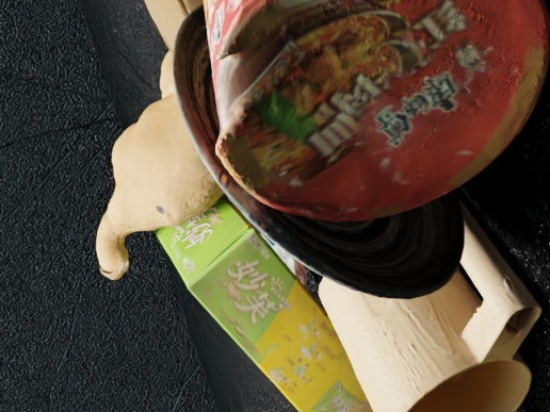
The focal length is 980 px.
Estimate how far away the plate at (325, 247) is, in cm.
47.5
